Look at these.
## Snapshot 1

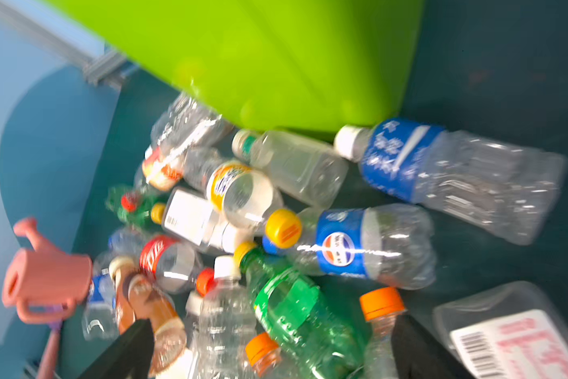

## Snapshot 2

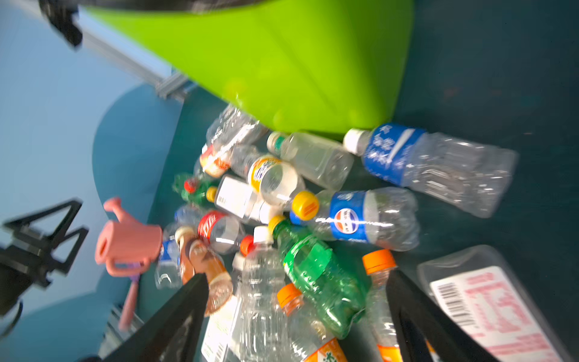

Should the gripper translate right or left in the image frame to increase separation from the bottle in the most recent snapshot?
Left.
